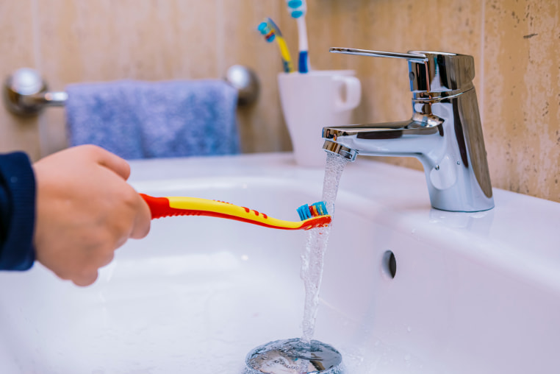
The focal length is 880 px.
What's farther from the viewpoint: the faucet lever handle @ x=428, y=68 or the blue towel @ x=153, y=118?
blue towel
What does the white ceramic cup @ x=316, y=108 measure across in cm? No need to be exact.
7
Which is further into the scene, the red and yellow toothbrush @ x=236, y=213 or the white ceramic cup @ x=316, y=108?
white ceramic cup
